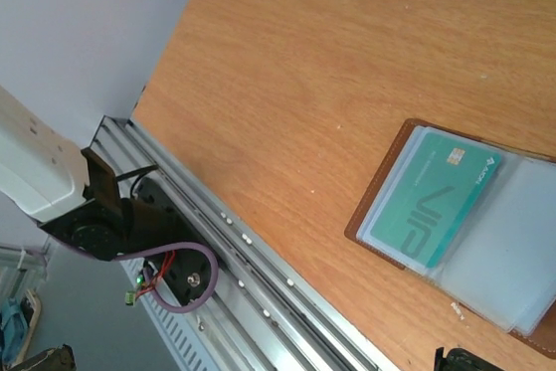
To centre the card holder @ (551,337) in the next shot, should the wrist yaw right or left? -> Right.
If someone accidentally deleted half the image and the card holder @ (551,337) survived, which half went, left or right? -> Left.
